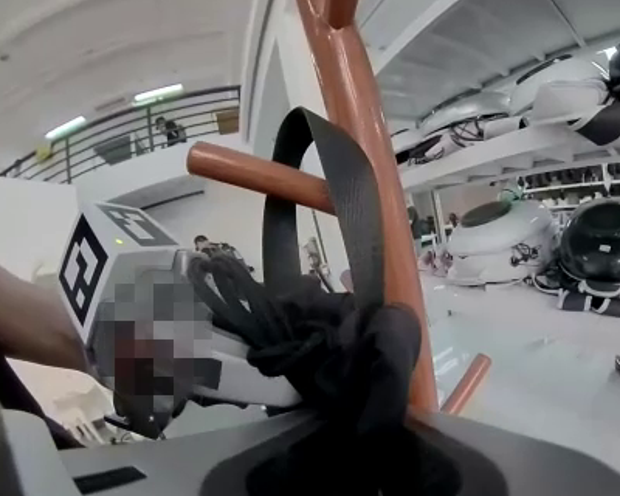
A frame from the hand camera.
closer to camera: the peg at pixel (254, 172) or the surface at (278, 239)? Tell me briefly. The peg at pixel (254, 172) is nearer the lens.
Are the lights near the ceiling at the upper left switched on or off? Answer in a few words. They are on.
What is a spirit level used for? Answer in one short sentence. A spirit level is used to check whether a surface is perfectly horizontal or vertical.
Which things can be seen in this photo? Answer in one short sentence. There is a stand with pegs, a looped strap, a device with square markers, shelves of rounded objects and an upper-level railing.
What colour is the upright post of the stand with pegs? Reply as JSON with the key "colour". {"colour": "reddish-brown"}
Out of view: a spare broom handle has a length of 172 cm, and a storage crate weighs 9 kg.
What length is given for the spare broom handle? The spare broom handle is 172 cm long.
